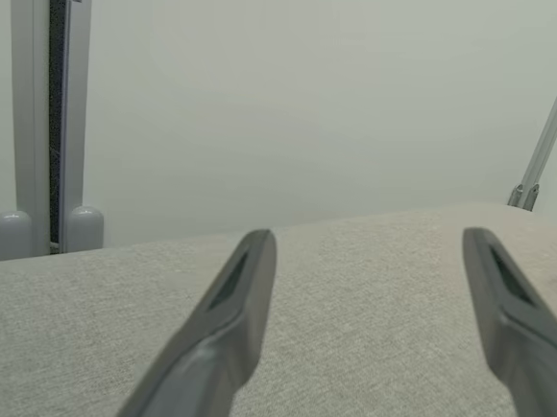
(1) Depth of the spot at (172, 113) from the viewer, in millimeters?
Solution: That's 595 mm.
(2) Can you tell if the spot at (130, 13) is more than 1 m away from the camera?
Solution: No
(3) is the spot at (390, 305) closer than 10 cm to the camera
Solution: No
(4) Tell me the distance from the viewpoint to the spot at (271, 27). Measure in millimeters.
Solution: It's 601 mm away.
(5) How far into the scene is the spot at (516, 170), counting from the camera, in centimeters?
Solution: The spot at (516, 170) sits about 102.5 cm away.
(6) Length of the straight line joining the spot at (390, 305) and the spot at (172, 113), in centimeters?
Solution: Somewhere around 40.3 cm.
